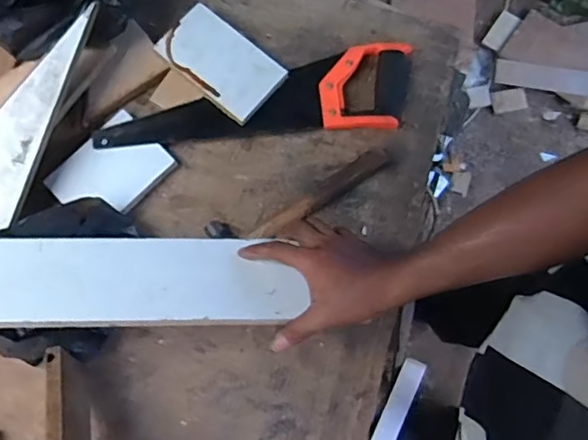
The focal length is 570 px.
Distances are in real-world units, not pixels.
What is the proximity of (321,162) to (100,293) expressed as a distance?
33.8 centimetres

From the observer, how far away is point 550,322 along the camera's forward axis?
45.0cm

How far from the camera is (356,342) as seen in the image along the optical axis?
715mm

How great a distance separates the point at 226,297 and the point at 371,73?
15.53 inches

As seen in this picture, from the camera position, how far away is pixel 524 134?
1594mm

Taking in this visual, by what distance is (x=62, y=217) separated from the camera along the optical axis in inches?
26.38

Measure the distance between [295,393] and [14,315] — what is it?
0.33 meters

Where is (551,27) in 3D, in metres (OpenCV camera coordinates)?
(0.730, -0.545, 1.607)

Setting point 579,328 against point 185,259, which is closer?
point 579,328

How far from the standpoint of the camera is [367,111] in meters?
0.77

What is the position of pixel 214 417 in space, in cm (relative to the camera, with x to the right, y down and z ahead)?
(-9.7, 24.1, 69.4)

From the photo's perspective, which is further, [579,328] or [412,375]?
[412,375]

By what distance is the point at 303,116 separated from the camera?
0.76 m

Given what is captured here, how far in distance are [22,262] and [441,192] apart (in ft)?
4.00

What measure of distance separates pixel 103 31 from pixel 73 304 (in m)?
0.37

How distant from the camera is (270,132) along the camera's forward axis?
76.9 cm

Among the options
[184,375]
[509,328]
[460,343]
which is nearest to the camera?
[509,328]

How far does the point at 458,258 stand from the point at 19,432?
0.56 meters

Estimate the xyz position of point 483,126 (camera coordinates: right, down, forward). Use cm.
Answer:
(53.6, -26.6, 160.5)

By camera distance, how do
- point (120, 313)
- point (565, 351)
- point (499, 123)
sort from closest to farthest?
point (565, 351), point (120, 313), point (499, 123)

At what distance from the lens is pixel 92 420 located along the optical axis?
68.7cm

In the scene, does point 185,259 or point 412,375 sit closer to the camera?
point 185,259

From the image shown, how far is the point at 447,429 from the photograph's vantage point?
1.43m
